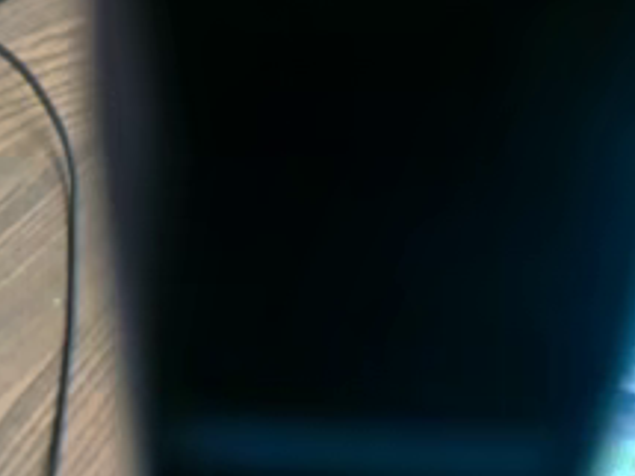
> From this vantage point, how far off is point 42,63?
It's about 0.525m away.
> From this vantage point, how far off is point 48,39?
It's about 0.530m away.
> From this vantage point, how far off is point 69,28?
It's about 0.545m away.
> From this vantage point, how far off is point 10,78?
It's about 0.504m away.
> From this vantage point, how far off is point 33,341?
It's about 0.515m away.
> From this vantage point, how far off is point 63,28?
It's about 0.540m away.
